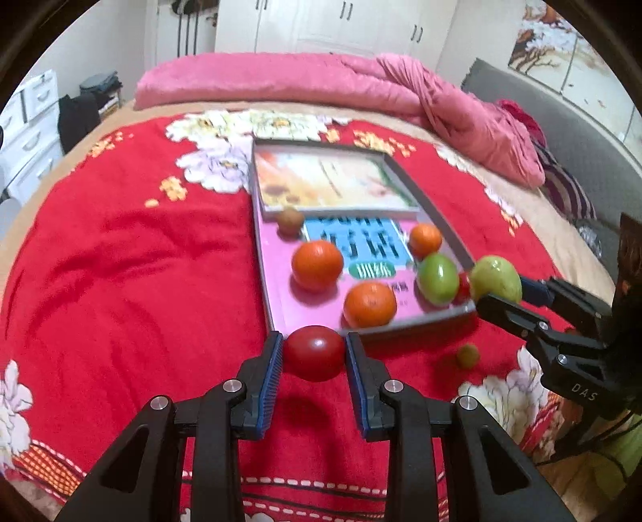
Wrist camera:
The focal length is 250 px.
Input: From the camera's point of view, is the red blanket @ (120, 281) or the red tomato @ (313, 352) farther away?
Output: The farther one is the red blanket.
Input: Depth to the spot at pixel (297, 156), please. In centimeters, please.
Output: 33.4 centimetres from the camera.
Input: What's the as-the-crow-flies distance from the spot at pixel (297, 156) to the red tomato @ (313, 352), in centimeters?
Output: Roughly 31.0 centimetres in a straight line.
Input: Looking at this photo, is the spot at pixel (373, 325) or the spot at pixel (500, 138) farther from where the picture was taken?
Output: Farther: the spot at pixel (500, 138)
